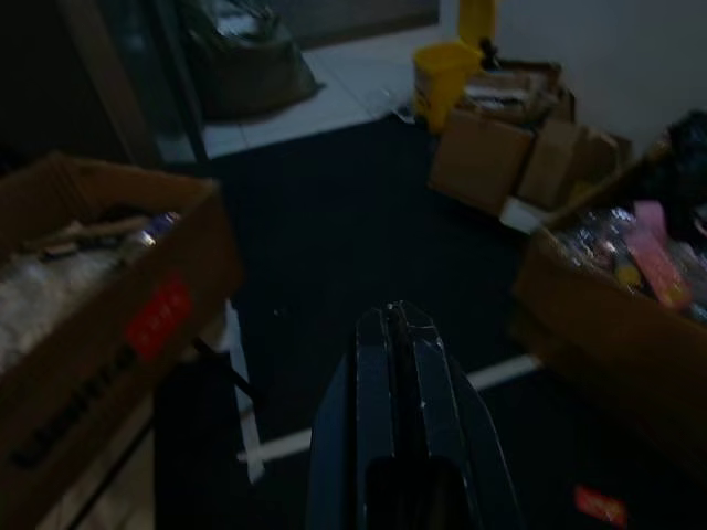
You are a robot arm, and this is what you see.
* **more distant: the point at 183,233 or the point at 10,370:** The point at 183,233
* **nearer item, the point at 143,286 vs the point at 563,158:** The point at 143,286
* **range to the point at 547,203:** 110.6 cm
